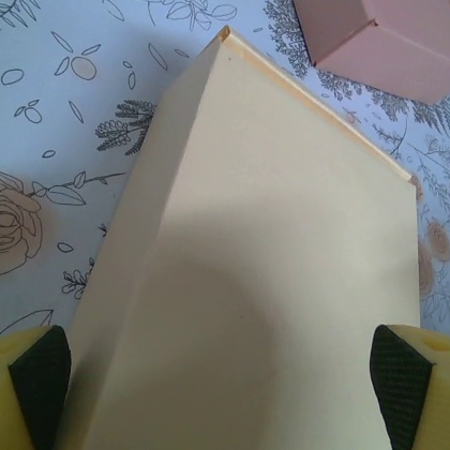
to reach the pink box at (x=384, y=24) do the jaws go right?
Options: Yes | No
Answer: Yes
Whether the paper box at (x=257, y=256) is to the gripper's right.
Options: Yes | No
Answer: Yes
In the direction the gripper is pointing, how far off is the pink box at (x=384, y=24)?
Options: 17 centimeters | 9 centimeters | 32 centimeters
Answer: 17 centimeters
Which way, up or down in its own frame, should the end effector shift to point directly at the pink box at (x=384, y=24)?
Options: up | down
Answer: up
